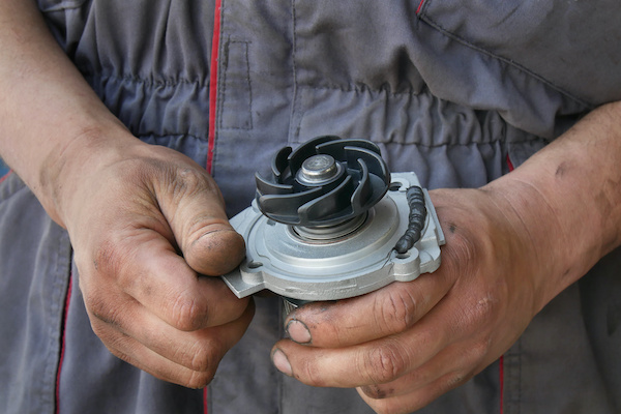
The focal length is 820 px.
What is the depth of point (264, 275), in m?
0.389
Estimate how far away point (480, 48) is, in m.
0.459
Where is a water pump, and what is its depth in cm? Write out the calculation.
Pixel: (334, 225)
Endpoints: (245, 241), (432, 208)
Span in the image = sqrt((432 - 245)^2 + (241 - 208)^2) = 190 px
Actual span ≈ 9.0 cm
Distance = focal length * actual span / span in the image = 820 * 9.0 / 190 = 38.8 cm
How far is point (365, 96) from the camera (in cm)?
48.0
